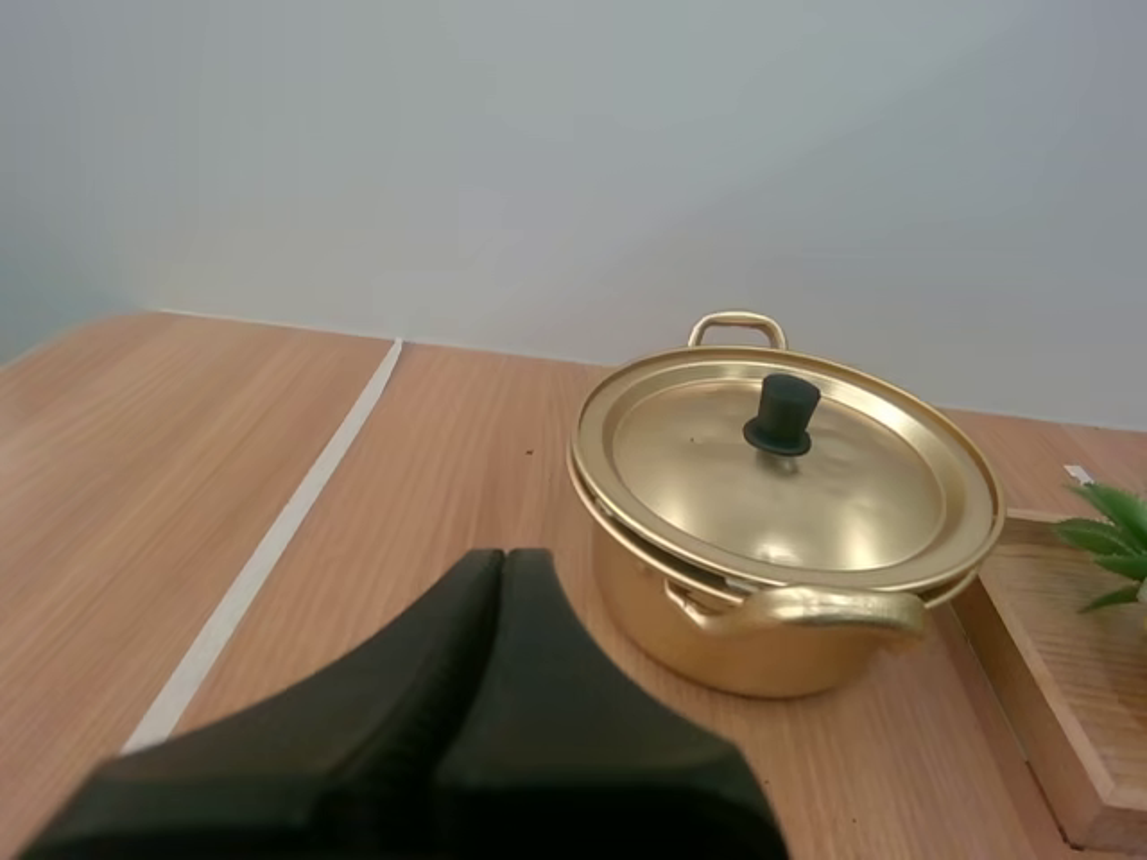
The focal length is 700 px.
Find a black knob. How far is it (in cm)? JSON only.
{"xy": [784, 414], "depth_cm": 27.1}
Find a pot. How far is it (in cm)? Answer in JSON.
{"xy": [780, 531], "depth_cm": 24.5}
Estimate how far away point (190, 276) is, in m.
0.487
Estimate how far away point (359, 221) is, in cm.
45.8
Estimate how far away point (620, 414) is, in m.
0.309
